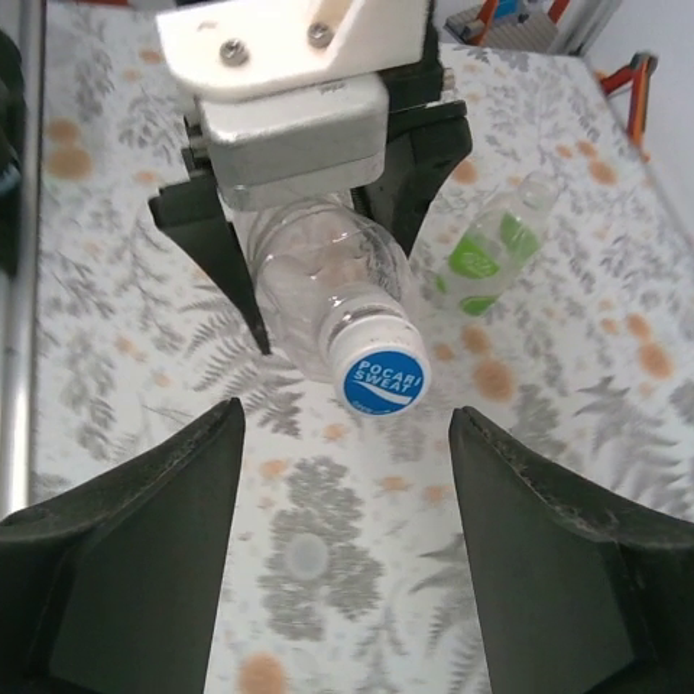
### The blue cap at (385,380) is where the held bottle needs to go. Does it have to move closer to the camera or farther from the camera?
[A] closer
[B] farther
A

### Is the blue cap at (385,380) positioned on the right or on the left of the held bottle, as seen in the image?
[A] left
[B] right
A

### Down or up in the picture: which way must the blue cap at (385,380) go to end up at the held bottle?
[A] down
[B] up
B

